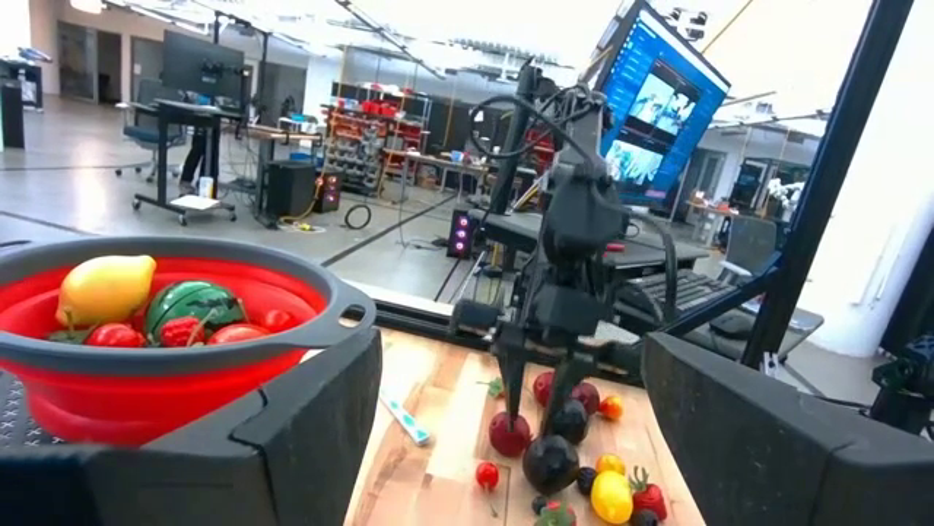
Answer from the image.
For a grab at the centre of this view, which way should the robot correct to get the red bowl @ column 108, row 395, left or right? Left.
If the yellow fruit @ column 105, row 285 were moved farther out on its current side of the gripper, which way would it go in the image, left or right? Left.
